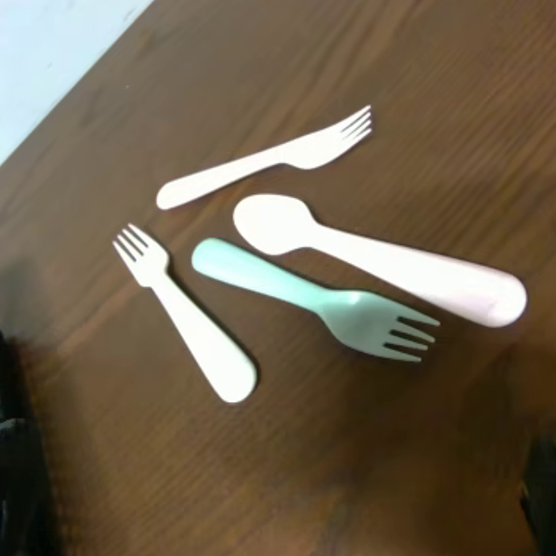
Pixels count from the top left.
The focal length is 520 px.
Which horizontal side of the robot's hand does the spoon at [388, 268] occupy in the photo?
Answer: right
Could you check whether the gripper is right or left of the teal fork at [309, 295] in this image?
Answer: left
